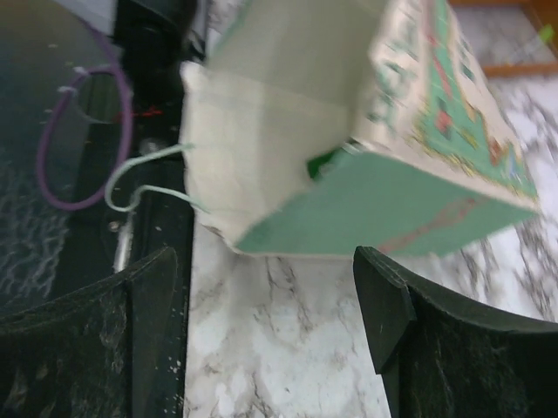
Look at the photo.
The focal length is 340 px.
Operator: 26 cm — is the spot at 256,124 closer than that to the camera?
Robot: No.
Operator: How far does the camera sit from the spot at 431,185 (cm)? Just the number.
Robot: 20.7
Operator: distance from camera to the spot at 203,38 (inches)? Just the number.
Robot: 18.9
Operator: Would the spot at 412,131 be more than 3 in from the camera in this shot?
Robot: Yes.
